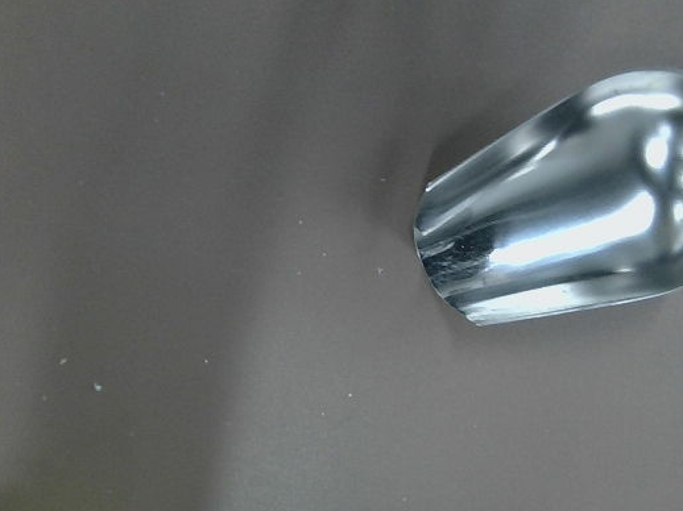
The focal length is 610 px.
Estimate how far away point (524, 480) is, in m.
0.311
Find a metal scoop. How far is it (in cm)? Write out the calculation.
Location: (616, 196)
Edges: (584, 89), (682, 285)
Size in pixels = sqrt((682 - 584)^2 + (285 - 89)^2) = 219 px
Physical size: about 9.4 cm
Depth = focal length * physical size / size in pixels = 610 * 9.4 / 219 = 26.2 cm
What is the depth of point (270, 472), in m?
0.297
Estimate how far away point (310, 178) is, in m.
0.281
